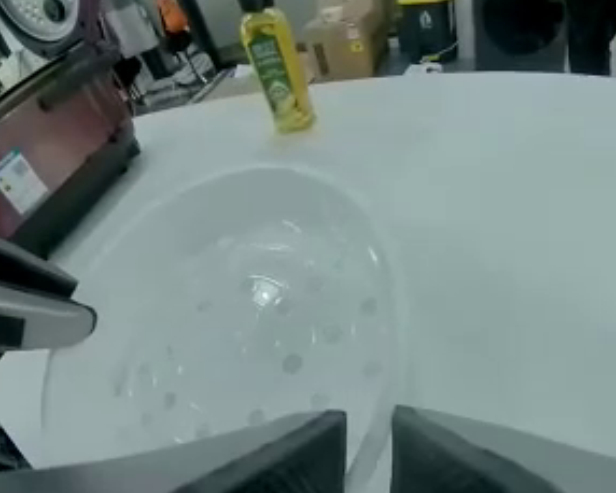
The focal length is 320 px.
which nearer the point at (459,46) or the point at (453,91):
The point at (453,91).
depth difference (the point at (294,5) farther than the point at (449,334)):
256.5 centimetres.
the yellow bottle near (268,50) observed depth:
32.5 centimetres.
